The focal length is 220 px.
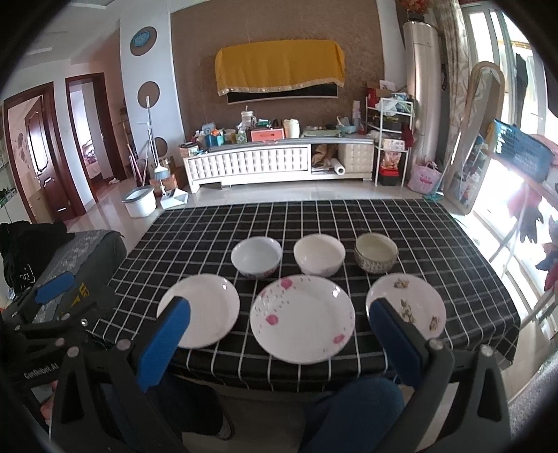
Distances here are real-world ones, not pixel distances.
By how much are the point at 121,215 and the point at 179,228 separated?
181.8 centimetres

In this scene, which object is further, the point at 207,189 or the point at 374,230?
the point at 207,189

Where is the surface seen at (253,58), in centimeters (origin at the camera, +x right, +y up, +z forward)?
(-24.1, 160.6, 142.2)

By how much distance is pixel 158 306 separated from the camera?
0.39m

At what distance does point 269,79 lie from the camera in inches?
61.00

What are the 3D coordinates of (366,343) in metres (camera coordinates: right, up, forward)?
(0.157, -0.193, 0.328)

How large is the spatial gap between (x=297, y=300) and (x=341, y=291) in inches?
3.55

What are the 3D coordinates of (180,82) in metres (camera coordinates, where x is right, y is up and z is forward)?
(-1.014, 1.576, 1.592)

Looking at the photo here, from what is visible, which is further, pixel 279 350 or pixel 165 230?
pixel 165 230

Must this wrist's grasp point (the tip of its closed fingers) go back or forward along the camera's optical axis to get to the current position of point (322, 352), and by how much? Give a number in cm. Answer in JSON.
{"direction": "forward", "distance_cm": 18.5}

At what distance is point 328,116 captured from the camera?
181.0 cm

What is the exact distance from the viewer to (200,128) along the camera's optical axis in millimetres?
1919

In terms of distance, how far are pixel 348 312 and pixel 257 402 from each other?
45.5 centimetres

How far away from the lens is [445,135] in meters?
1.42

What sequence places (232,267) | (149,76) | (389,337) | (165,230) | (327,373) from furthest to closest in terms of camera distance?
(149,76) → (165,230) → (232,267) → (327,373) → (389,337)

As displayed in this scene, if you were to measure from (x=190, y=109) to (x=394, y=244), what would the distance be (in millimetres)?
2228

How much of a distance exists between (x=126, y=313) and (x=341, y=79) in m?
2.18

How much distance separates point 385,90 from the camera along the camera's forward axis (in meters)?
1.40

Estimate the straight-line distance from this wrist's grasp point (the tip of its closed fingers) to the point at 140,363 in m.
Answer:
0.09

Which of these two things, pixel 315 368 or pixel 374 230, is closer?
pixel 315 368

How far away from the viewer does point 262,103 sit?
1.75 metres

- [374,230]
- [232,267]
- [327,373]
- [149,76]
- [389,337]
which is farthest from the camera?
[149,76]

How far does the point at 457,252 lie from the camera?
472mm

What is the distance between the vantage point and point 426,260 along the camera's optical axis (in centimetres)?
46.9

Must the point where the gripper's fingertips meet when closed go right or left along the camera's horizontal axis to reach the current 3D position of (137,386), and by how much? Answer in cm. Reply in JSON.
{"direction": "left", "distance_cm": 4.7}

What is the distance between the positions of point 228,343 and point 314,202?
0.55 m

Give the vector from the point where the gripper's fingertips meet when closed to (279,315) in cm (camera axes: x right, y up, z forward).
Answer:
(-0.2, -11.6, 26.2)
